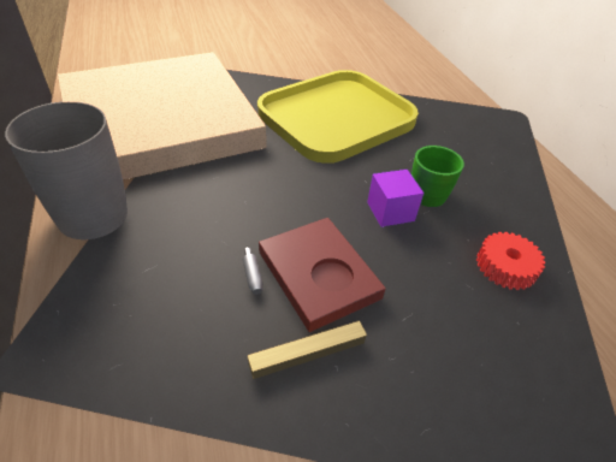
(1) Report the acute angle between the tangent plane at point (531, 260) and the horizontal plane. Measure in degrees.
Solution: 0
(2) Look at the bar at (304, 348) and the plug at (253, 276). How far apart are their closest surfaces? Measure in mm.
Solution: 54
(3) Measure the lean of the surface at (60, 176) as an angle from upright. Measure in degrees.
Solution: 1
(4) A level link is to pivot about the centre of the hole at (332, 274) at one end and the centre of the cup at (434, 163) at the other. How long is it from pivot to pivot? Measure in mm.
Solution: 159
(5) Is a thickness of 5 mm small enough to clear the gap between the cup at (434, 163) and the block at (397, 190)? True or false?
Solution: True
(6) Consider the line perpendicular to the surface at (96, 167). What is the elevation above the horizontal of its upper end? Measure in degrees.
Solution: 1
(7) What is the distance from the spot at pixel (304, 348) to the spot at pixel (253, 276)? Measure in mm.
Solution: 76
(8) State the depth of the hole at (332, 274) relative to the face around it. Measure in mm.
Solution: 6
